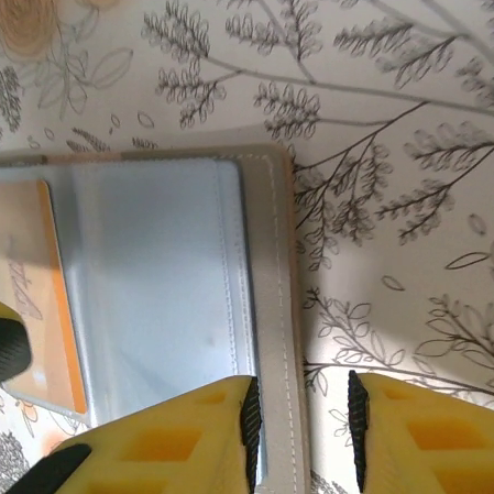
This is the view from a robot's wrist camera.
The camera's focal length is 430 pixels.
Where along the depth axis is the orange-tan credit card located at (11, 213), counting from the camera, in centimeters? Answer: 15.6
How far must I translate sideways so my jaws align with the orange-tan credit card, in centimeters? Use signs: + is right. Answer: -10.6
